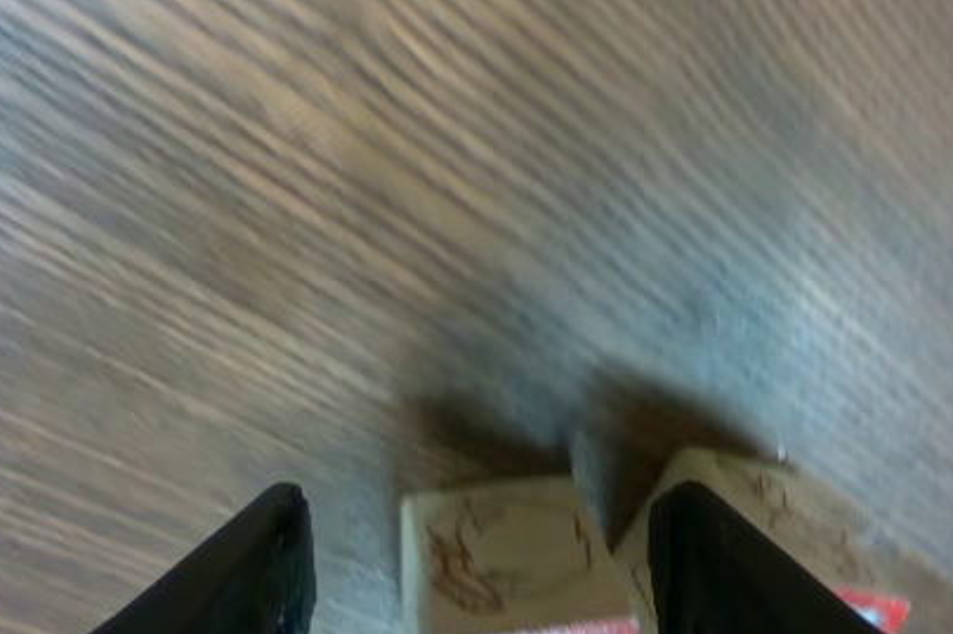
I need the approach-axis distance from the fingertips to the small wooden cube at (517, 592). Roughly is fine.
5 mm.

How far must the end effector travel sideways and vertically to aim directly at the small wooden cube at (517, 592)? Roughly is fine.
4 mm to the right, then 19 mm down.

